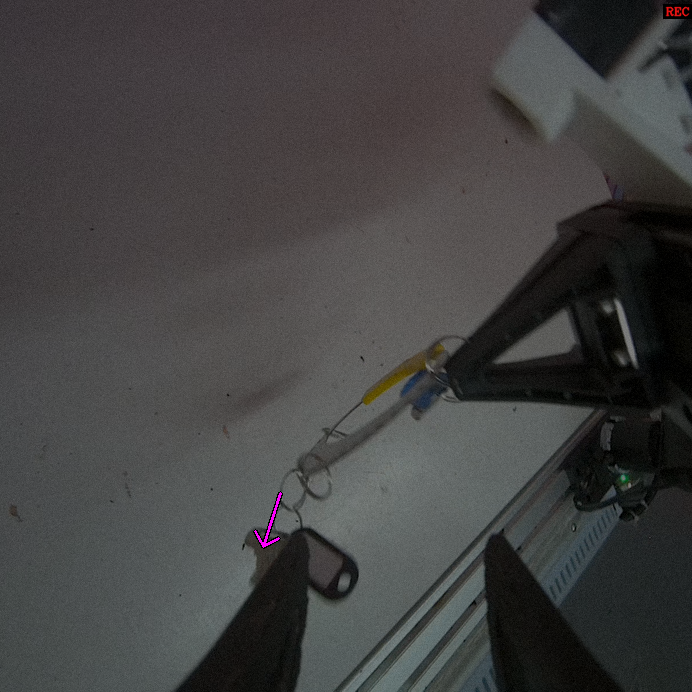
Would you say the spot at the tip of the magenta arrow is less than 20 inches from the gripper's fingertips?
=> Yes.
